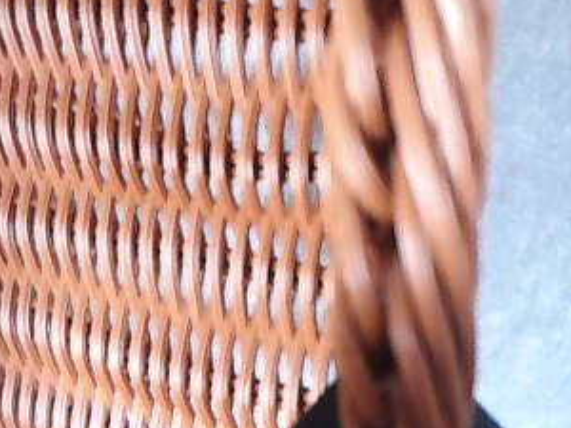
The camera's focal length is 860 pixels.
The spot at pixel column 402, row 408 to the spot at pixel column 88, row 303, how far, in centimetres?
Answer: roughly 14.3 cm
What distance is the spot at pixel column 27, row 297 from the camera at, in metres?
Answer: Estimated at 0.224 m.
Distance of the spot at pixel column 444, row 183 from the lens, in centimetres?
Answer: Roughly 7.8 cm.
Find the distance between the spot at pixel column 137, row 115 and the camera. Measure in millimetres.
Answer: About 199 mm.
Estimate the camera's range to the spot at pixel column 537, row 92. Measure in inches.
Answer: The camera is 12.1 in from the spot at pixel column 537, row 92.
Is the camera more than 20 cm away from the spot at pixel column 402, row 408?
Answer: no
